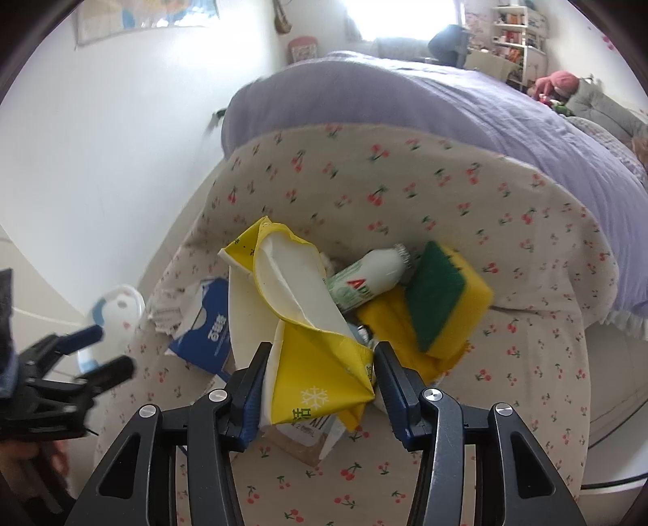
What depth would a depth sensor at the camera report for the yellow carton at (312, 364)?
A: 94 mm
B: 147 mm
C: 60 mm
A: 94 mm
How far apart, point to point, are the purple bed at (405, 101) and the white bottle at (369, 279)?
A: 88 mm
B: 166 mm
B: 166 mm
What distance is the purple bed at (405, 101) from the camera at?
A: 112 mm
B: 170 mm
B: 170 mm
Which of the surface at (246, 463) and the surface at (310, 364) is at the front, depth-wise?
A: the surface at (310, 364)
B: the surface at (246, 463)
A: the surface at (310, 364)
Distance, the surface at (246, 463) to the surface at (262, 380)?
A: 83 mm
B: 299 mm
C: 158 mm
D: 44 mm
C: 158 mm
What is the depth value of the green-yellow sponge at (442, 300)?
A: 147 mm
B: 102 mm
A: 147 mm
